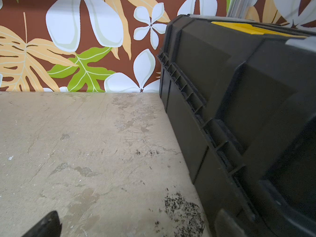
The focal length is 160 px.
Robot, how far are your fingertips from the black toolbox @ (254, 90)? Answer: About 12.5cm.
